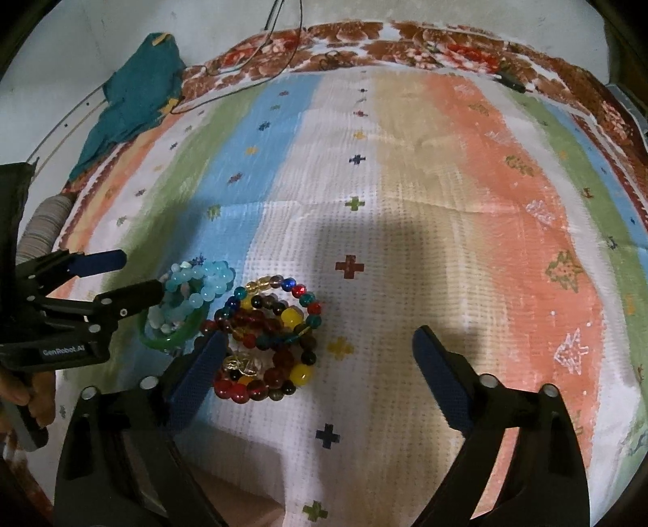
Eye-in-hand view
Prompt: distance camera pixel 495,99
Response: about 11.2 inches

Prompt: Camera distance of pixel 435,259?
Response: about 6.5 inches

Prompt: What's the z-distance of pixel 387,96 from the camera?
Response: about 12.2 inches

